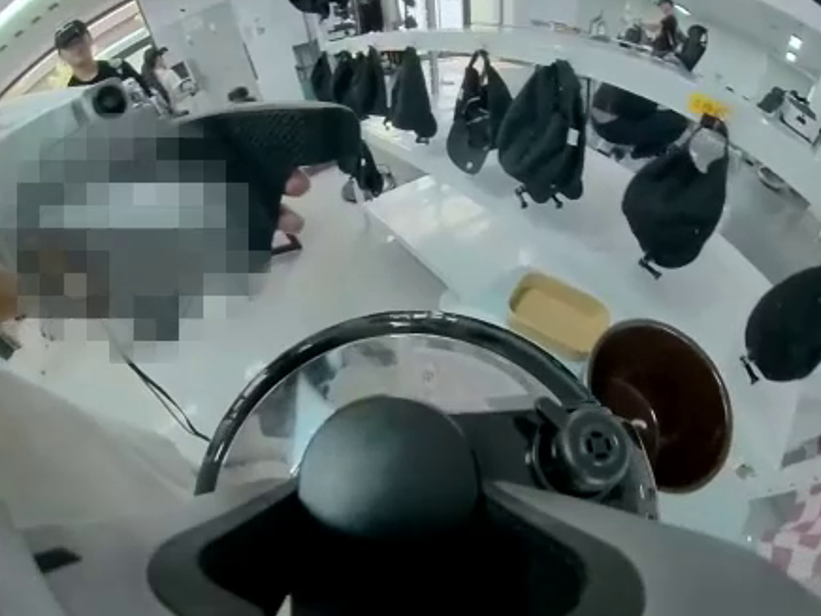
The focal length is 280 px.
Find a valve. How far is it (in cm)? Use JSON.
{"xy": [588, 447], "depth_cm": 10.4}
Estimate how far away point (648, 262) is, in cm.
42.4
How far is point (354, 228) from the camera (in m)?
1.740
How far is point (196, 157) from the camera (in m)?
0.106
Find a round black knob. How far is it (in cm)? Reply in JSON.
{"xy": [383, 466], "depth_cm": 9.5}
